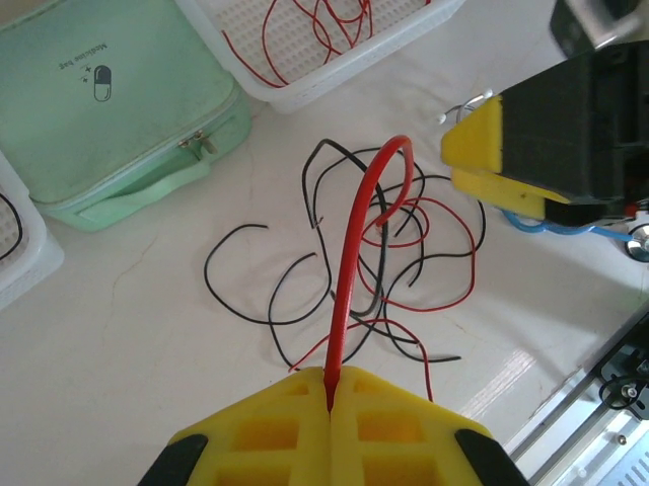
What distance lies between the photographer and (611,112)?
15.8 centimetres

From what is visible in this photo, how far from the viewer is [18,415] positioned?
0.417 meters

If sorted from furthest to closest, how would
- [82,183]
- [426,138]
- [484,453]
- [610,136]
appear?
1. [426,138]
2. [82,183]
3. [610,136]
4. [484,453]

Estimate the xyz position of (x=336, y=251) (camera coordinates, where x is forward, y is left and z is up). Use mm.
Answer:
(463, -13, -11)

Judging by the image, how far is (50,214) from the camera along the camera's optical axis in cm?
38.5

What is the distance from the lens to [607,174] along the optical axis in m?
0.157

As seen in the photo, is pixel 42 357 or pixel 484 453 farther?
pixel 42 357

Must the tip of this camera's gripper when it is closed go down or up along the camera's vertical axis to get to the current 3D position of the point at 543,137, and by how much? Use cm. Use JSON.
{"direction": "up", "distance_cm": 7.8}

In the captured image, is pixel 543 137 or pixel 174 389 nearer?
pixel 543 137

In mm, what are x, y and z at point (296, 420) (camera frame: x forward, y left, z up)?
(71, 5, -32)

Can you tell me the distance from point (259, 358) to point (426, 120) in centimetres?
35.1

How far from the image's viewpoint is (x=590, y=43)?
0.206m

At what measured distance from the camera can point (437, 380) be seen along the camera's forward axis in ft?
1.417

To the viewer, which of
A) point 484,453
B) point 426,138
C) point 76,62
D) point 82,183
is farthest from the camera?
point 426,138

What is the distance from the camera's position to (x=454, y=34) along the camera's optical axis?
1.740 feet

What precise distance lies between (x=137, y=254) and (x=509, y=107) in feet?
1.375

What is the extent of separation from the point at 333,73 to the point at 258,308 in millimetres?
262

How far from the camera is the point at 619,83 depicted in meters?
0.158

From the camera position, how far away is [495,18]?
0.538m

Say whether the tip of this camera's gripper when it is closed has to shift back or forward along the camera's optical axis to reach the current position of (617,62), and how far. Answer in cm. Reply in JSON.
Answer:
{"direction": "forward", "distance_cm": 6.2}

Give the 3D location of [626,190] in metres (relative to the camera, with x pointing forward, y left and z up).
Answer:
(0.183, -0.139, 0.024)

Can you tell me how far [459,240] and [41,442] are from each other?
1.654 ft

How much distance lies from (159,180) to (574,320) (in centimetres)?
48.2

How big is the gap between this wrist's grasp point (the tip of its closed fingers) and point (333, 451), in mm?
34

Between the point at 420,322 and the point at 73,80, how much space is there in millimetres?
449

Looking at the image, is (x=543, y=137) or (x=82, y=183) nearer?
(x=543, y=137)

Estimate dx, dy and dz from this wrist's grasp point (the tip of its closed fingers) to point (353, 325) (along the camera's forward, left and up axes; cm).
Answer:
(34.9, -3.0, -5.7)
